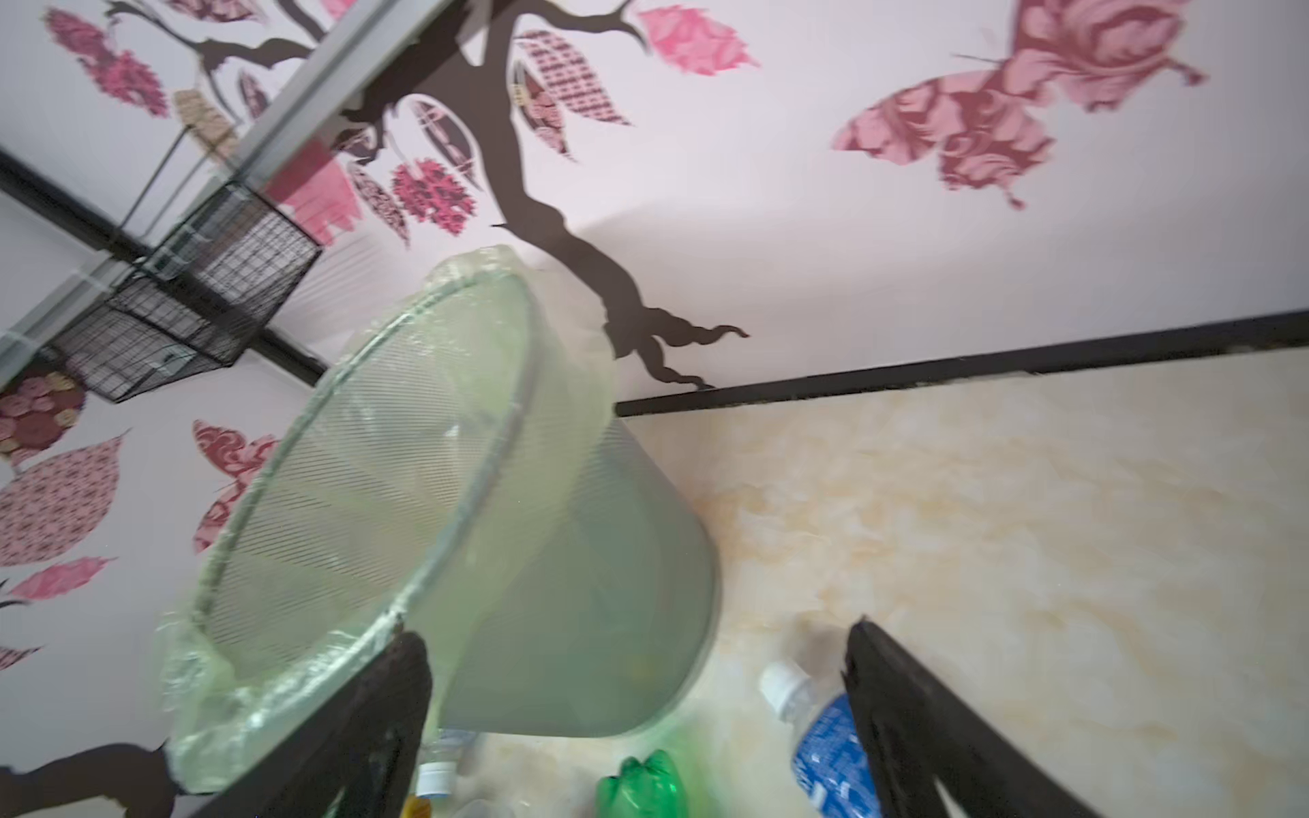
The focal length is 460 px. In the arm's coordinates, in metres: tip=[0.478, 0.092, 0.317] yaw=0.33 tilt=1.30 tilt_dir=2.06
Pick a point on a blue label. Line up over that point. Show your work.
Blue label: pixel (829, 765)
Spot straight below the gripper: (853, 785)
Gap right in the image: about -0.010 m
Gap up in the image: about 0.010 m
Image right, in the arm's axes = (cos(yaw), sin(yaw)) = (cos(0.33), sin(0.33)) = (0.946, 0.324)
Image up, in the arm's axes = (-sin(yaw), cos(yaw)) = (-0.324, 0.946)
Move = gap right * image right + gap up * image up = -0.010 * (0.946, 0.324) + 0.010 * (-0.324, 0.946) = (-0.013, 0.006) m
New position = tip + move = (0.478, 0.092) + (-0.013, 0.006) = (0.465, 0.098) m
Length of the move = sqrt((-0.013)^2 + 0.006^2) = 0.014 m
Lined up before moving (within 0.02 m)? 0.014 < 0.02, so yes
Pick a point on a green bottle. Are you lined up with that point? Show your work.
Green bottle: pixel (638, 793)
Spot straight below the gripper: (853, 785)
Gap right in the image: about -0.141 m
Gap up in the image: about 0.007 m
Image right, in the arm's axes = (cos(yaw), sin(yaw)) = (cos(0.33), sin(0.33)) = (0.946, 0.324)
Image up, in the arm's axes = (-sin(yaw), cos(yaw)) = (-0.324, 0.946)
Move = gap right * image right + gap up * image up = -0.141 * (0.946, 0.324) + 0.007 * (-0.324, 0.946) = (-0.136, -0.039) m
New position = tip + move = (0.478, 0.092) + (-0.136, -0.039) = (0.342, 0.053) m
Length of the move = sqrt((-0.136)^2 + (-0.039)^2) = 0.141 m
Lined up (within 0.02 m)? 0.141 >= 0.02, so no
